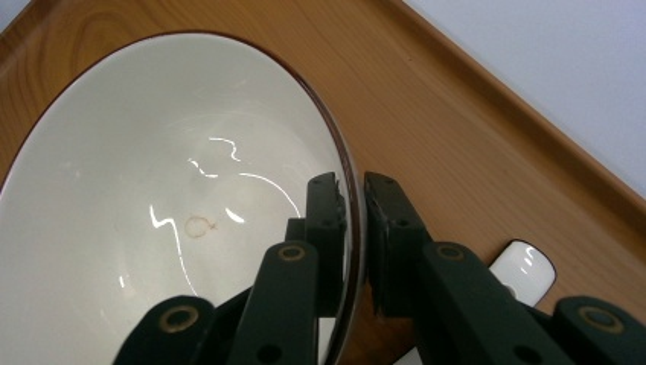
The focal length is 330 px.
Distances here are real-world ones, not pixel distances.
- What distance separates the spot at pixel <483, 148> from the spot at pixel <441, 215>?
- About 30mm.
- I'm wondering how far the spot at pixel <268, 120> is from the spot at pixel <351, 116>.
- ~39mm
- Tell me if the spot at pixel <223, 241> is beyond 200mm from the camera. Reply YES or NO.
- NO
- How far off is the spot at pixel <441, 215> from whoever took this picture?
- 123mm, roughly.
- Estimate, in the real 3D scene, the distance from the spot at pixel <442, 35> to the spot at pixel <223, 241>.
- About 122mm, straight-line.
